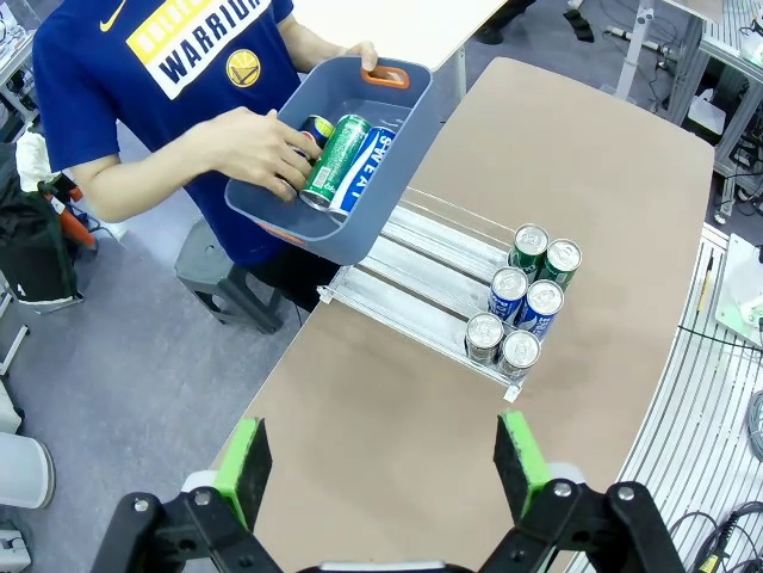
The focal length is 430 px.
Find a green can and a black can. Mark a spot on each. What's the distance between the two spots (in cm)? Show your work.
Green can: pixel (336, 159), depth ≈ 53.2 cm
Black can: pixel (314, 125), depth ≈ 56.4 cm
Gap across the image ≈ 7.1 cm
Depth gap = 56.4 - 53.2 = 3.2 cm
Straight-line distance = √(gap across the image² + depth gap²) = √(7.1² + 3.2²) = 7.8 cm
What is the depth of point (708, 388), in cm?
69.8
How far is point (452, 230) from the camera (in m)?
0.774
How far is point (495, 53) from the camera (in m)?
2.209
